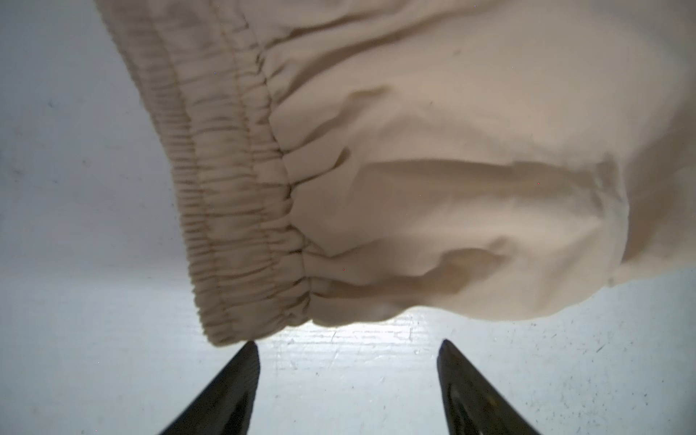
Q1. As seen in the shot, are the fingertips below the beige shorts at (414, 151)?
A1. Yes

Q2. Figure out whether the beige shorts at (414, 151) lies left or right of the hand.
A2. Right

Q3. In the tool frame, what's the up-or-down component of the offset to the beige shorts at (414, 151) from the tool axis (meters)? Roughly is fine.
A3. 0.05 meters up

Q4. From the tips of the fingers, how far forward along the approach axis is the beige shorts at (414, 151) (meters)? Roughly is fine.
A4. 0.07 meters

